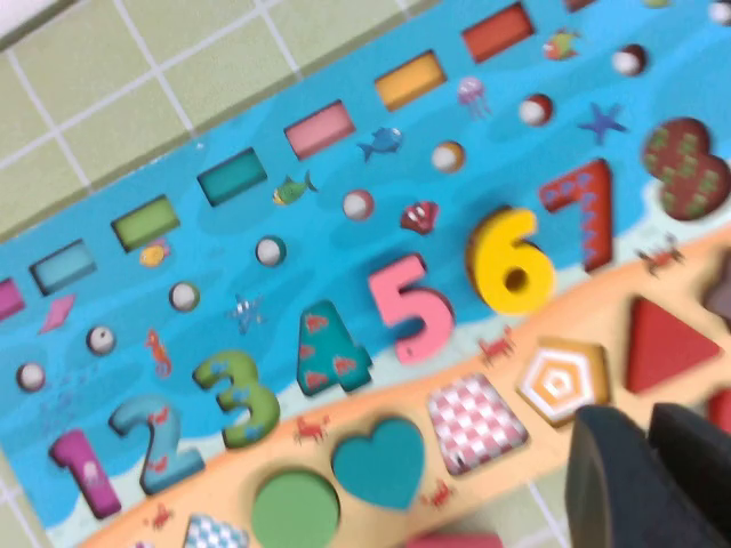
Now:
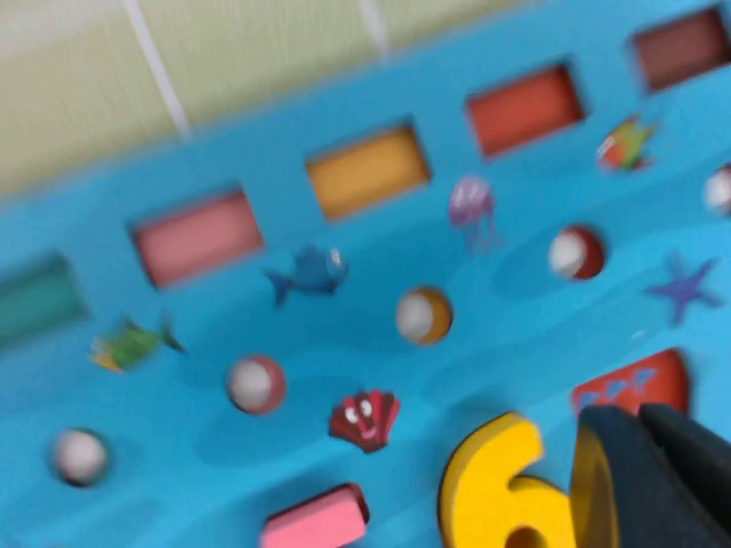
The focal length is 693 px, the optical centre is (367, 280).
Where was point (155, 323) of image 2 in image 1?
[303, 178]
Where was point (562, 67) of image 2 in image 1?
[518, 4]
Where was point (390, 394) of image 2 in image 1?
[433, 202]
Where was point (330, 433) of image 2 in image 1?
[401, 226]
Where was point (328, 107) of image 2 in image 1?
[383, 47]
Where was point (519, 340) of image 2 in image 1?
[505, 165]
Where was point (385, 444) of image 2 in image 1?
[432, 229]
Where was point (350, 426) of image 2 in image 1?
[412, 222]
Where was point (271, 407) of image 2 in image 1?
[367, 216]
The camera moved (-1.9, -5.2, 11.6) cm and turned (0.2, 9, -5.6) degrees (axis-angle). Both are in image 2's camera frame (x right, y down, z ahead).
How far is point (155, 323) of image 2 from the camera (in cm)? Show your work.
Same point in image 1: (303, 178)
Lens distortion: small
Corrected for the turn = (303, 178) rotated by (-0.2, -9, 5.6) degrees = (201, 167)
Parallax in y = 167 - 323 = -156 px
Pixels from centre = 167 - 280 = -113 px
Depth = (focal length * move down - pixels from centre * move ahead) / parallax = (693 * (-5.2) - (-113) * 11.6) / (-156) = (-3603.6 - (-1310.8)) / (-156) = -2292.8 / (-156) = 14.7 cm
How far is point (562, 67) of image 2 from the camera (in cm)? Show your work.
Same point in image 1: (518, 4)
Lens distortion: small
Corrected for the turn = (518, 4) rotated by (-0.2, -9, 5.6) degrees = (432, 24)
Parallax in x = 432 - 562 = -130 px
Pixels from centre = 432 - 367 = 65 px
Depth = (focal length * move right - pixels from centre * move ahead) / parallax = (693 * (-1.9) - 65 * 11.6) / (-130) = (-1316.7 - 754) / (-130) = -2070.7 / (-130) = 15.9 cm
